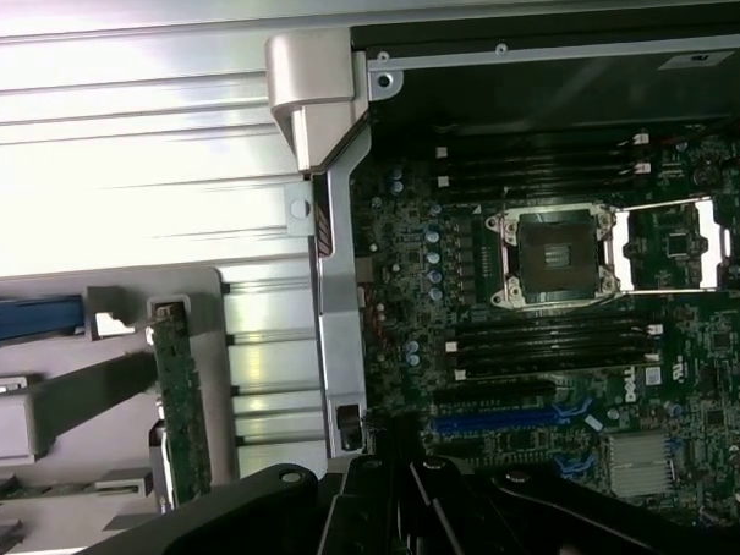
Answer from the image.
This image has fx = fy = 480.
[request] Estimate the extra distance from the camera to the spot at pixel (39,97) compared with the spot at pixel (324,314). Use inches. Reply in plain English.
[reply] Looks like 6.4 inches.
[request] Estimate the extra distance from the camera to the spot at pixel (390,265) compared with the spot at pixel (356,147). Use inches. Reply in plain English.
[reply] Looks like 5.3 inches.
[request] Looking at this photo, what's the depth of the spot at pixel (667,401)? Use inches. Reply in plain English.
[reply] Approximately 14.1 inches.
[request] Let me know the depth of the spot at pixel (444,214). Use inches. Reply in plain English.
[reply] Depth: 13.9 inches.
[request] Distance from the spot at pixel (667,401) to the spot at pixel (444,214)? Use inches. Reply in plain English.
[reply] 8.6 inches or so.
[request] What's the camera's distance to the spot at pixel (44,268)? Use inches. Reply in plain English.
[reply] Approximately 14.4 inches.
